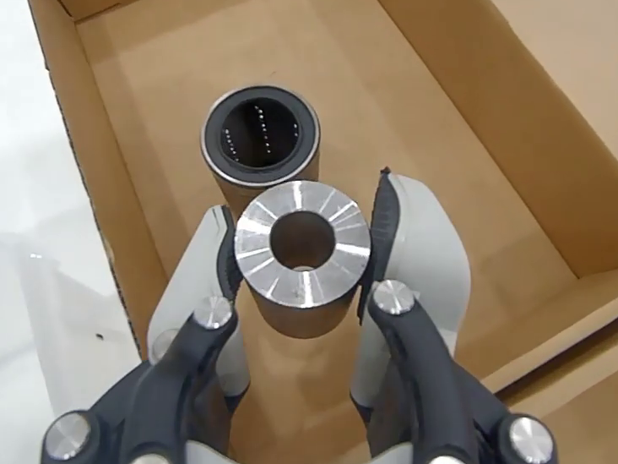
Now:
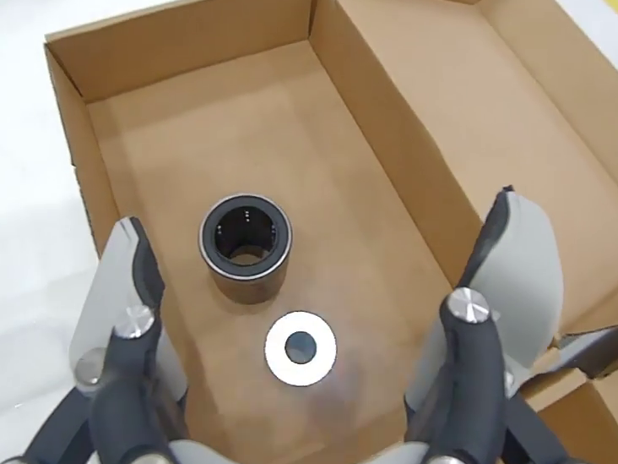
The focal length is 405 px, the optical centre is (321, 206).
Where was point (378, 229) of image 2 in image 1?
[425, 138]
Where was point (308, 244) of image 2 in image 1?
[341, 158]
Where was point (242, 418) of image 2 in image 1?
[272, 366]
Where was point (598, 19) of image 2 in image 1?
out of view
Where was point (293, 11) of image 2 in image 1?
out of view
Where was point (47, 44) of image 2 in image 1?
out of view
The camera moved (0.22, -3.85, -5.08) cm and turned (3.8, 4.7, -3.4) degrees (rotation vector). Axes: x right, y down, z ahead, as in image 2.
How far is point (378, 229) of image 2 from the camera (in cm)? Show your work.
Match in image 1: (425, 138)
Lens distortion: small
Without the rotation = (425, 138) rotated by (-3.8, -4.7, 3.4) degrees = (392, 171)
Parallax in y = 171 - 229 = -58 px
Pixels from centre = 171 - 206 = -35 px
Depth = (focal length · move down - pixels from centre · move ahead) / parallax = (405 · (-3.85) - (-35) · (-5.08)) / (-58) = (-1559.25 - 177.8) / (-58) = -1737.05 / (-58) = 29.9 cm
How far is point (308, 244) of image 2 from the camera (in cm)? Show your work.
Match in image 1: (341, 158)
Lens distortion: small
Without the rotation = (341, 158) rotated by (-3.8, -4.7, 3.4) degrees = (310, 185)
Parallax in y = 185 - 244 = -59 px
Pixels from centre = 185 - 206 = -21 px
Depth = (focal length · move down - pixels from centre · move ahead) / parallax = (405 · (-3.85) - (-21) · (-5.08)) / (-59) = (-1559.25 - 106.68) / (-59) = -1665.93 / (-59) = 28.2 cm
